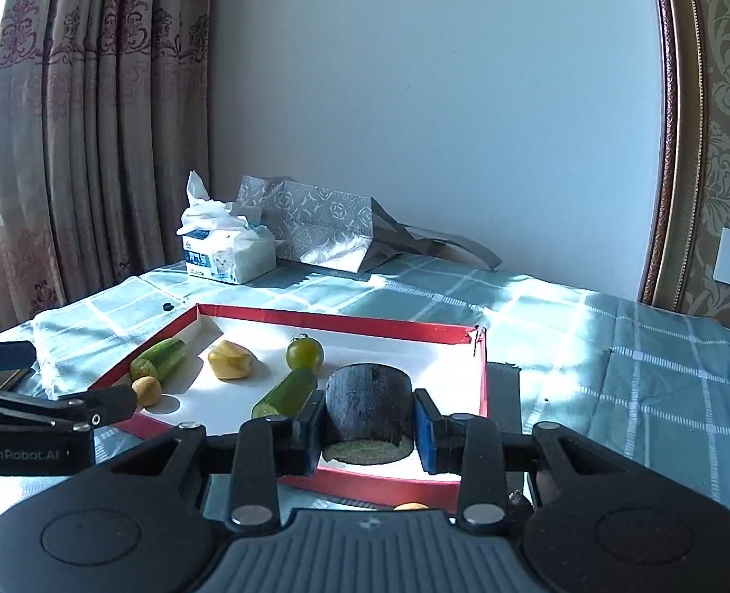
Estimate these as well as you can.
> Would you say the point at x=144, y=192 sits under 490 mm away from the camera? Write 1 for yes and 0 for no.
0
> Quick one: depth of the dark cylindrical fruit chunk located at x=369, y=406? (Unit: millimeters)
119
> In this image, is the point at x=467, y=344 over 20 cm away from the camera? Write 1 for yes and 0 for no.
1
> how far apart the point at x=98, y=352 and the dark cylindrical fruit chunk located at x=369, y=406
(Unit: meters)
0.417
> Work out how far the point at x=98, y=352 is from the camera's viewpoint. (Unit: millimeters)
389
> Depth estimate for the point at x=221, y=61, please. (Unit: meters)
1.053
